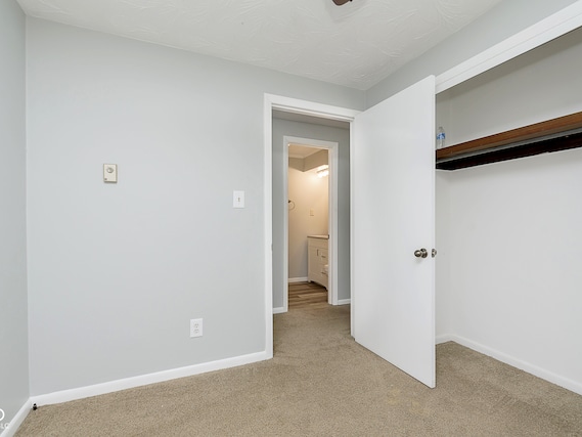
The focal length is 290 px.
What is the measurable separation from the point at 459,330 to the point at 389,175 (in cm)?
156

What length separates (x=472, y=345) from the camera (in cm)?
250

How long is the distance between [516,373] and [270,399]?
5.74 feet

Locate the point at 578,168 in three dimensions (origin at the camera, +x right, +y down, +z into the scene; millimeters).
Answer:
(1798, -314, 1844)

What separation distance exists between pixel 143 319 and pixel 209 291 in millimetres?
456

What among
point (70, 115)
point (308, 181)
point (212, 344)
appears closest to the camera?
point (70, 115)

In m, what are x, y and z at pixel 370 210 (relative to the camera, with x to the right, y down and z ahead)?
(0.68, -0.07, 2.51)

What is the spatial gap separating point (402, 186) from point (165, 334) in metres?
1.98

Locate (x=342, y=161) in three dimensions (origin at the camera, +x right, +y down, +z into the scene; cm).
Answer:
(69, -78, 398)

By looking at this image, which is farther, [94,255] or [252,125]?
[252,125]

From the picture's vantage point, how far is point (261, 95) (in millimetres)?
2342

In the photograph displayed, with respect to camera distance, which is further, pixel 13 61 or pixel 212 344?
pixel 212 344

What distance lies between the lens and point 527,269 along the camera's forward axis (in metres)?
2.13

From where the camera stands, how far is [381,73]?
8.15 feet

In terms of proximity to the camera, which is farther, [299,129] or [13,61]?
[299,129]

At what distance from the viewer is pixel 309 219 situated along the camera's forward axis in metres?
5.47

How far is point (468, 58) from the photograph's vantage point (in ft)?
6.11

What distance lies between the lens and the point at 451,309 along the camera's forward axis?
269 cm

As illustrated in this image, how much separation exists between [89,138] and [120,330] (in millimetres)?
1245

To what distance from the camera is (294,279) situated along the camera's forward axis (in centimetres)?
523

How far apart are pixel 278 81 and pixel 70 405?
2632 mm

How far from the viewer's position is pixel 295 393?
1.86 metres

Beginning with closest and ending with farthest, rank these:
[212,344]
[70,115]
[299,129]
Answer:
[70,115], [212,344], [299,129]
